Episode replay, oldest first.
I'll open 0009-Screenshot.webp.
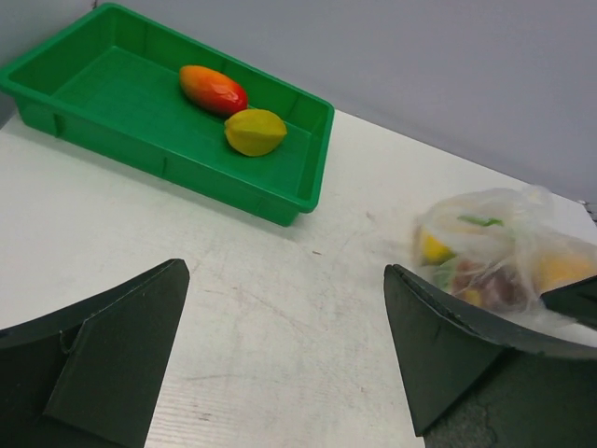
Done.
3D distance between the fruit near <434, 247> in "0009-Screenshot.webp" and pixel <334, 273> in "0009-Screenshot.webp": 154 millimetres
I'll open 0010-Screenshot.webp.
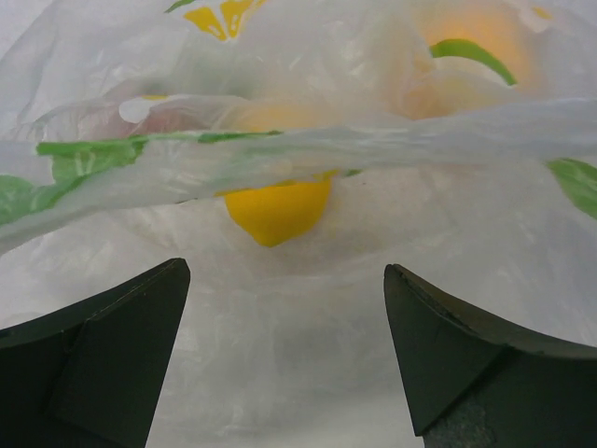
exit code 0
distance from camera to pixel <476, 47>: 270 millimetres
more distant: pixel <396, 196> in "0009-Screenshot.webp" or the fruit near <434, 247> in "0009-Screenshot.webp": pixel <396, 196> in "0009-Screenshot.webp"
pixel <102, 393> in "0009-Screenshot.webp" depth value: 87 millimetres
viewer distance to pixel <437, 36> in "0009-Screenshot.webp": 624 millimetres
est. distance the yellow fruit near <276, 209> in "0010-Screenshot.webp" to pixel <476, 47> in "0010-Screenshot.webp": 196 millimetres
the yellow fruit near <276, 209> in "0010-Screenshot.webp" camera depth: 228 millimetres
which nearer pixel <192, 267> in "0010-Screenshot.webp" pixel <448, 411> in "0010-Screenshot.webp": pixel <448, 411> in "0010-Screenshot.webp"
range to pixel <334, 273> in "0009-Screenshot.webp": 468 millimetres
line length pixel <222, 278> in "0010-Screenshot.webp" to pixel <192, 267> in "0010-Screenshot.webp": 23 millimetres
